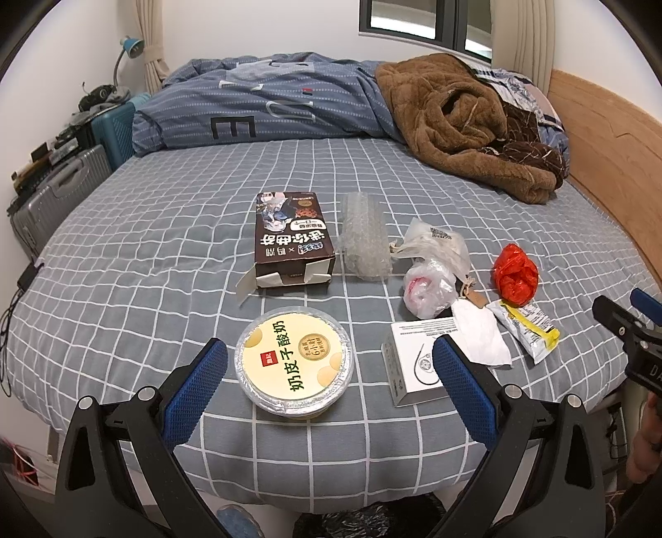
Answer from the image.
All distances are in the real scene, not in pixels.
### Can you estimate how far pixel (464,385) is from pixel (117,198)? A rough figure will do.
approx. 0.79 meters

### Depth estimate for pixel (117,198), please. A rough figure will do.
approx. 0.49 meters

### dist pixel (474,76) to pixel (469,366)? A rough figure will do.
approx. 1.12 meters

